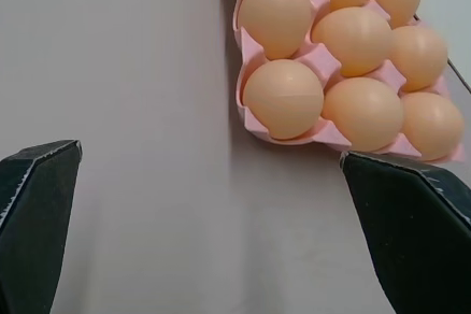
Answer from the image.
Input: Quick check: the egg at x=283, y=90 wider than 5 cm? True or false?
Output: False
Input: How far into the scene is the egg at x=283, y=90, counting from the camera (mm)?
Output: I'd say 197 mm.
